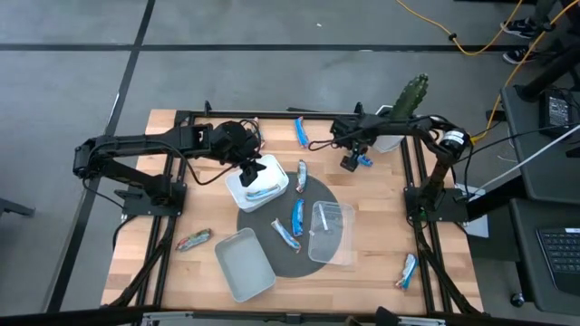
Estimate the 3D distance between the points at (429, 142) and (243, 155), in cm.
48.3
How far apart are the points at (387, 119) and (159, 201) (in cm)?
75.5
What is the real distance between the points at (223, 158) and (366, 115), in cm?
45.2
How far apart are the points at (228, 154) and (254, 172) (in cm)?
8.3
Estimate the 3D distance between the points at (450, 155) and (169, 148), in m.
0.677
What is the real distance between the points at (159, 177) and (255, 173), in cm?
35.3
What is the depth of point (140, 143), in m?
0.674
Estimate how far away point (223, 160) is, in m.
0.778
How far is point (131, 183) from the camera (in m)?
0.829
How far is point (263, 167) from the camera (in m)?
0.867
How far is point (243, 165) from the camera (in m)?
0.805
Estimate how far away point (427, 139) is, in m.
0.730
